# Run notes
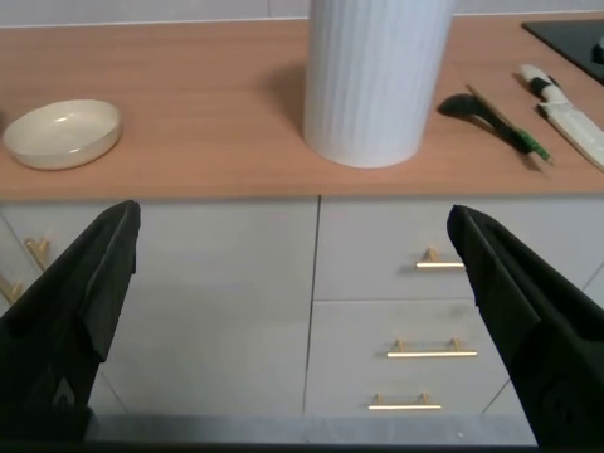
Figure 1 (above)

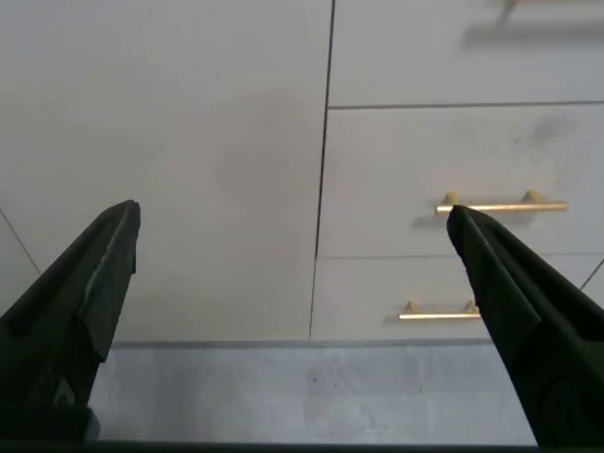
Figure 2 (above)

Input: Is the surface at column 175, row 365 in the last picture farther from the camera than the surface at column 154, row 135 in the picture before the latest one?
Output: yes
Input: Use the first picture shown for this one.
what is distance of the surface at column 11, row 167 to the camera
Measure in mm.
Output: 427mm
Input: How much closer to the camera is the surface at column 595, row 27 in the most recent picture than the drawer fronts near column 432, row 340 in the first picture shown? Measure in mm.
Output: 343mm
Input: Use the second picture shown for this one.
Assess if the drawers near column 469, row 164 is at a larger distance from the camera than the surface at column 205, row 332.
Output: no
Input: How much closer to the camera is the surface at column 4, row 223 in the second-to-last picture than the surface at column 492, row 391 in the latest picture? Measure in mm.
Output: 288mm
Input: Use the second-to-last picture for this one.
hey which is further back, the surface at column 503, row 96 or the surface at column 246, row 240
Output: the surface at column 503, row 96
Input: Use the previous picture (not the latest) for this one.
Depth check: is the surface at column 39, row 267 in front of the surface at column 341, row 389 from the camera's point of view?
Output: yes
